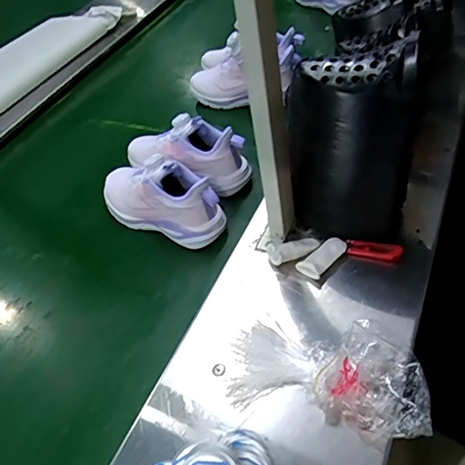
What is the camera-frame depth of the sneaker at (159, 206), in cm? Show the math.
Opposite edges: (105, 177), (226, 220)
Real size across the line of sight ≈ 18.6 cm
Size in the image = sqrt((226 - 105)^2 + (220 - 177)^2) = 128 px
Focal length ≈ 470 px
Distance from the camera = focal length * real size / size in the image = 470 * 18.6 / 128 = 68.3 cm
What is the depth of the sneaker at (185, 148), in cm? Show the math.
Opposite edges: (131, 141), (249, 181)
Real size across the line of sight ≈ 20.2 cm
Size in the image = sqrt((249 - 131)^2 + (181 - 141)^2) = 125 px
Distance from the camera = focal length * real size / size in the image = 470 * 20.2 / 125 = 76.0 cm
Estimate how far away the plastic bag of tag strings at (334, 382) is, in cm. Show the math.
Opposite edges: (236, 350), (430, 395)
Real size across the line of sight ≈ 20.1 cm
Size in the image = sqrt((430 - 236)^2 + (395 - 350)^2) = 199 px
Distance from the camera = focal length * real size / size in the image = 470 * 20.1 / 199 = 47.5 cm
